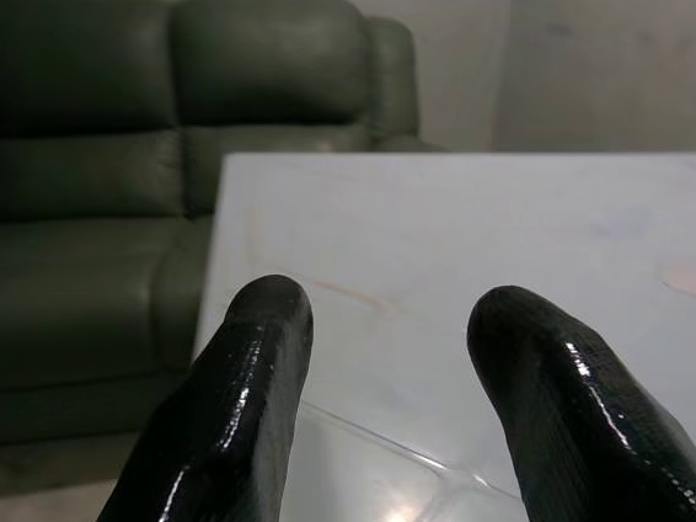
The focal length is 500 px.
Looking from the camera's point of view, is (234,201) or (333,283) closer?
(333,283)

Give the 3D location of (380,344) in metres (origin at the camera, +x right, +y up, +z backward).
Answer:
(0.020, -0.051, -0.311)

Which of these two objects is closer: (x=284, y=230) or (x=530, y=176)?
(x=284, y=230)

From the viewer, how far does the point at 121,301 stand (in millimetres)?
878

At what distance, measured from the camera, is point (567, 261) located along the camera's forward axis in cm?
42.9

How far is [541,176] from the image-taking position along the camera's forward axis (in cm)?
81.3

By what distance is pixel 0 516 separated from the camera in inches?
36.30

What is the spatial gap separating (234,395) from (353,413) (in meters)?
0.204

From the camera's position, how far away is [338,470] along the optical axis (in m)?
0.224

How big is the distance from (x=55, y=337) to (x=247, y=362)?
934 mm

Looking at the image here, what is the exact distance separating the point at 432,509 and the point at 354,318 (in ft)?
0.478

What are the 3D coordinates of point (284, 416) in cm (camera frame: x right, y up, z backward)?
(-0.9, -2.3, -7.5)

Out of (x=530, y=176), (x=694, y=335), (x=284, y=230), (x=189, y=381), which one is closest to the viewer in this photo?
(x=189, y=381)

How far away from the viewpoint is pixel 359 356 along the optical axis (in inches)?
11.73

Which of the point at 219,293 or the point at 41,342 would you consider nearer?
the point at 219,293

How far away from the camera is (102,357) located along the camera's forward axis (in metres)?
0.895

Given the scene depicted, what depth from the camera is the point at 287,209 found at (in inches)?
20.10

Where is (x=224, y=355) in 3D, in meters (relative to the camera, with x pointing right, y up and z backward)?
(-0.017, -0.013, -0.069)

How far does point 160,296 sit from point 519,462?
887mm

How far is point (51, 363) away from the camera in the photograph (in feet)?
2.890

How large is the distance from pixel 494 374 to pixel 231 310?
0.049 metres

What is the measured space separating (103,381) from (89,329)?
0.141 metres

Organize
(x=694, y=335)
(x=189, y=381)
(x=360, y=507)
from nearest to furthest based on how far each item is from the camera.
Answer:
(x=189, y=381), (x=360, y=507), (x=694, y=335)
